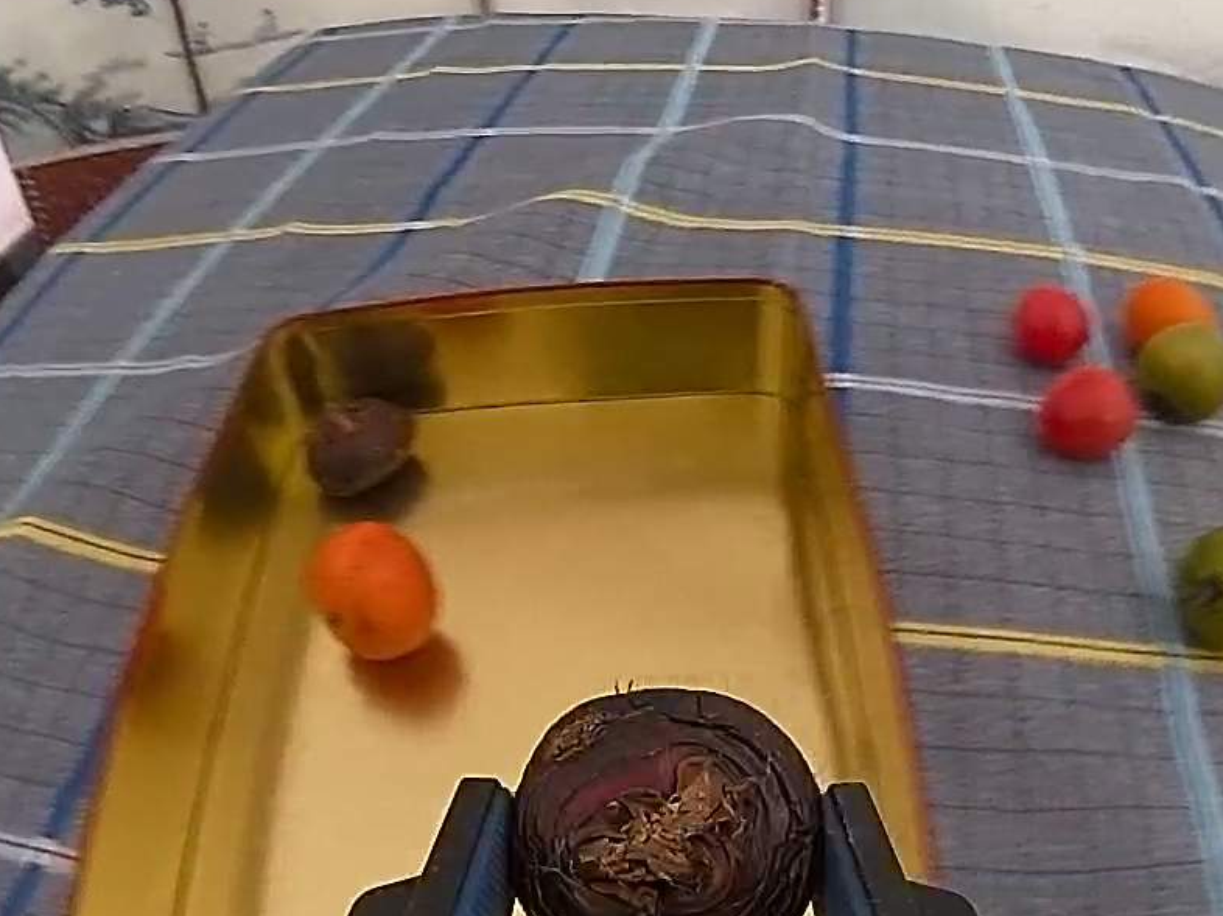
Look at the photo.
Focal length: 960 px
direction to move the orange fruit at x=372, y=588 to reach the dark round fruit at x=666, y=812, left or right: right
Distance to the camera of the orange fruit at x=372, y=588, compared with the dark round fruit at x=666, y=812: farther.
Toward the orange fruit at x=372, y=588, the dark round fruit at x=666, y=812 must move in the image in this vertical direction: up.
